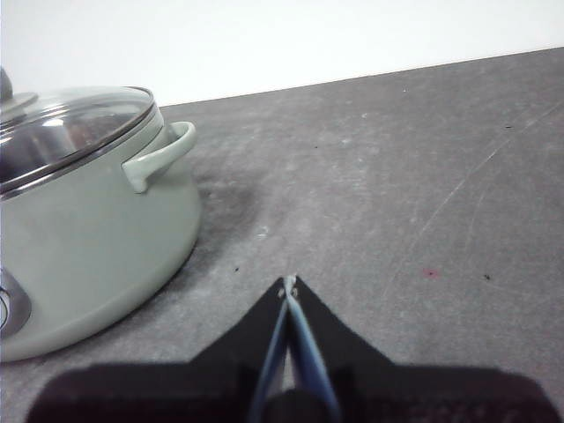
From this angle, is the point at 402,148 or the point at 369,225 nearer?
the point at 369,225

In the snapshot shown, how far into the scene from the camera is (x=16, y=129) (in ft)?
1.02

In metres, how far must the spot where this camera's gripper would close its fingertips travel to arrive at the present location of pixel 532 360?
0.17

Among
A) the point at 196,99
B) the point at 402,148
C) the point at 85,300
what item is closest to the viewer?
the point at 85,300

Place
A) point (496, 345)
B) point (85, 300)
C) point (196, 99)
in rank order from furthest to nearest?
point (196, 99)
point (85, 300)
point (496, 345)

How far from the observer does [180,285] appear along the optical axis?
13.54 inches

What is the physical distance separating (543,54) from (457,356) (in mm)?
591

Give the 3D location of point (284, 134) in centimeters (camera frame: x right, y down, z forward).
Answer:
(-0.7, -11.1, 58.3)

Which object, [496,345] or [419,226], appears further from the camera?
[419,226]

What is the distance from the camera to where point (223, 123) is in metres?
0.68

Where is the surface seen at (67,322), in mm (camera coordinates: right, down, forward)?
(-151, 77, 273)

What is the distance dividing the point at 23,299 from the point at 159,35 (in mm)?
661

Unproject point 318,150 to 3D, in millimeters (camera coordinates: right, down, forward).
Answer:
(38, -78, 514)

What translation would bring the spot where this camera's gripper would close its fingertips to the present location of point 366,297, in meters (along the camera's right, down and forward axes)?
(0.056, 0.037, 0.154)

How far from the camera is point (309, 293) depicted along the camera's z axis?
0.12 m

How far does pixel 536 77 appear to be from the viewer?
0.56 m

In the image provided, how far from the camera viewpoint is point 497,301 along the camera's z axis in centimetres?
26.1

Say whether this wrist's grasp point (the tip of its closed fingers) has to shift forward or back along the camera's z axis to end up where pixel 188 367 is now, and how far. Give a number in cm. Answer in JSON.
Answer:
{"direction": "back", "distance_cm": 7.7}

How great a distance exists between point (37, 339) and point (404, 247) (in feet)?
0.91

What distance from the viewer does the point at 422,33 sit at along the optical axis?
67.4 centimetres

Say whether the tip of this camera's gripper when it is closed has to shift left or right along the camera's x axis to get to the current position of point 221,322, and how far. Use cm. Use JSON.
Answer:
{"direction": "left", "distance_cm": 5.0}

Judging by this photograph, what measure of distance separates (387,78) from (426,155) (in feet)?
0.98

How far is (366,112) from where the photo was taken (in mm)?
586

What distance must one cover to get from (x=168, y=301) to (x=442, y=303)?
0.696 feet

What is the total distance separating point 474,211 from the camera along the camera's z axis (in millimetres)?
343

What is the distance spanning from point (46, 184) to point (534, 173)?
15.53 inches

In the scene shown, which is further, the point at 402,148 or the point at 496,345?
the point at 402,148
